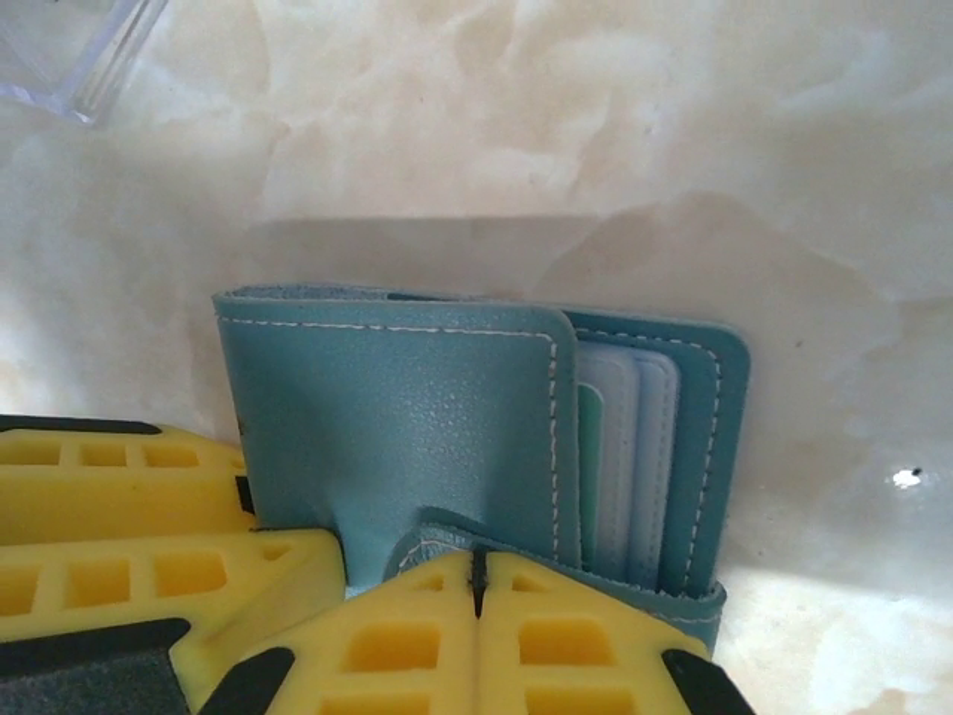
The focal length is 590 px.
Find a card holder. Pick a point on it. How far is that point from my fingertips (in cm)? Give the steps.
Where the fingertips would meet: pixel (480, 585), depth ≈ 9.3 cm
Card holder: pixel (402, 416), depth ≈ 9.4 cm
Ahead = object depth − fingertip depth = 9.4 − 9.3 = 0.1 cm
Right of the fingertips ≈ -1.2 cm
Down from the fingertips ≈ -2.7 cm
Total distance = √(ahead² + right² + down²) = √(0.1² + (-1.2)² + (-2.7)²) = 3.0 cm
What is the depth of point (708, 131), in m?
0.076
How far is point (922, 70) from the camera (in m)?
0.066
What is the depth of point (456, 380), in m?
0.088
